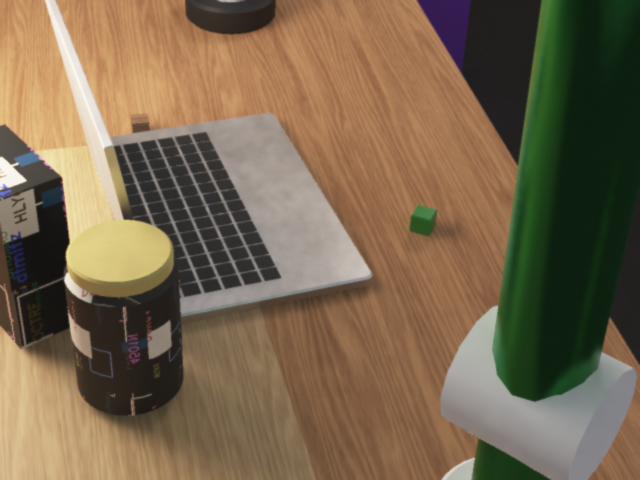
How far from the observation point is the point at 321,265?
3.535 ft

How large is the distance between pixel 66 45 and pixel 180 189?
210 mm

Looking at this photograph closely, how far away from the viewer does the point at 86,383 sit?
917 millimetres

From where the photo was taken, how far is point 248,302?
1.03 metres

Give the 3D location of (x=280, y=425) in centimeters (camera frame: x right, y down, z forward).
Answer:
(-3.2, 15.0, 92.9)

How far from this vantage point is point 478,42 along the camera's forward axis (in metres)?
3.05

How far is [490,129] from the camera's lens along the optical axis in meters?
1.31

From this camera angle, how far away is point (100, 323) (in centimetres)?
86.5

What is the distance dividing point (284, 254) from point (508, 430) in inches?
16.14

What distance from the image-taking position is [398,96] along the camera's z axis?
136.1cm

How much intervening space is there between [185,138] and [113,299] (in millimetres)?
418

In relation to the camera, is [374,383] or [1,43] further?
[1,43]

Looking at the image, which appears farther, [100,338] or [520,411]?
[100,338]

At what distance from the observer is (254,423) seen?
0.93 meters

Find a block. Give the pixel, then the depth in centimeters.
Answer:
[140,123], 125.6 centimeters

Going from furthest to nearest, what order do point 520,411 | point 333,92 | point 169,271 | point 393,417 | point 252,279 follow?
point 333,92 → point 252,279 → point 393,417 → point 169,271 → point 520,411

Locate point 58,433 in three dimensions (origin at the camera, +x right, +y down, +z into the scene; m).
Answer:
(-0.208, 0.154, 0.913)

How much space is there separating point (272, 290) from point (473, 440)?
0.774ft
